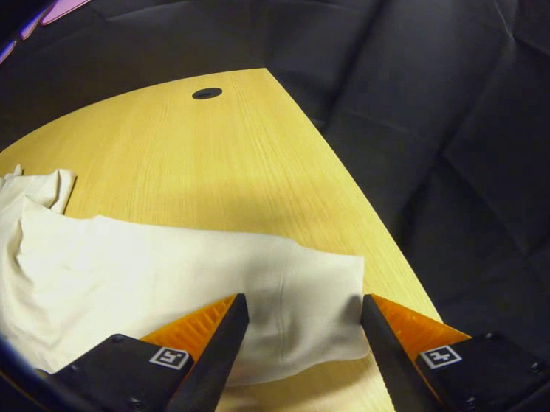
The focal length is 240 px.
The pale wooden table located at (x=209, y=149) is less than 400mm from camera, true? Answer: Yes.
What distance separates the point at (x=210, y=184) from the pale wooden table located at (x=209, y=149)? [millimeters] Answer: 65mm.
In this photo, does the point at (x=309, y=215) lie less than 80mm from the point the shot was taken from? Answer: No.
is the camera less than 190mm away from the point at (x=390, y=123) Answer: No.
